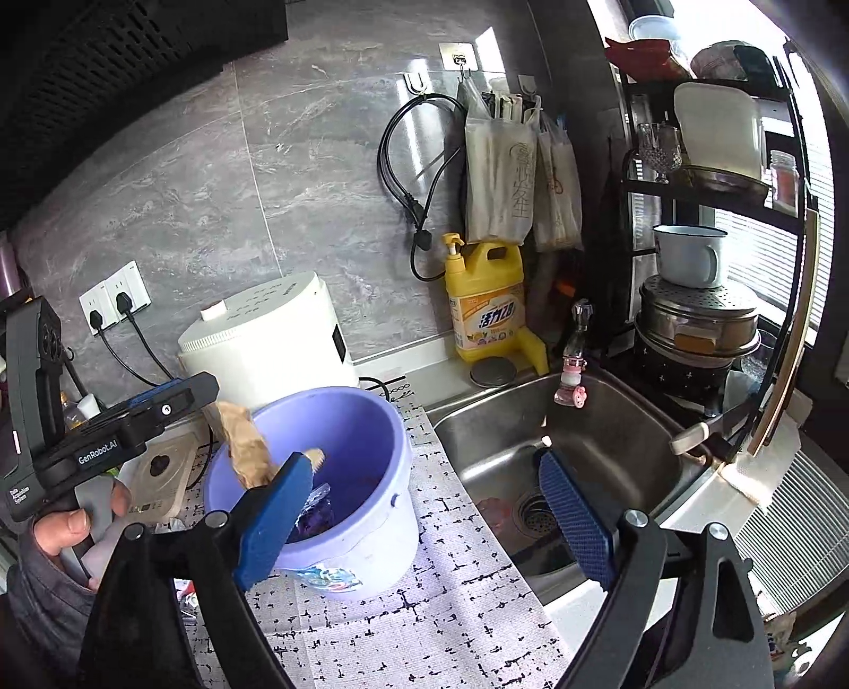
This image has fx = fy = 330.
Prompt: Does moving the yellow dish soap bottle to where the purple bucket near (358, 558) is mean moving it farther from the camera or closer to the camera?
1) farther
2) closer
Response: 2)

Prompt: Vertically in the image, from the purple bucket near (358, 558) to the yellow dish soap bottle: up or down?
1) up
2) down
Response: 1)

